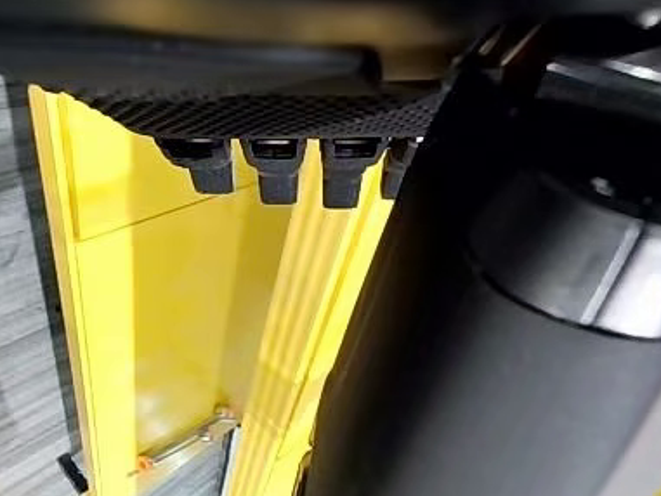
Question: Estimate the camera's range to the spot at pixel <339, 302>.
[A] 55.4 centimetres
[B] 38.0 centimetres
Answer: B

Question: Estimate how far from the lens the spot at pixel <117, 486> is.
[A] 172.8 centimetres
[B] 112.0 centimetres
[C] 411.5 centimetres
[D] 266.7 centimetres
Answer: B

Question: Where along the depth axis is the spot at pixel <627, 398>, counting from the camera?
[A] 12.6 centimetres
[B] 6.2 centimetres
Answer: B

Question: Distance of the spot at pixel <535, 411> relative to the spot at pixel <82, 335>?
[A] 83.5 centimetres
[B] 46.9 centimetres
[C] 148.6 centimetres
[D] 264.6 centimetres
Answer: A

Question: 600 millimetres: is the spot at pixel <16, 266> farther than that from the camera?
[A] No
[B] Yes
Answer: B

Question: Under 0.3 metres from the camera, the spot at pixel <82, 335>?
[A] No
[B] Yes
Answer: A

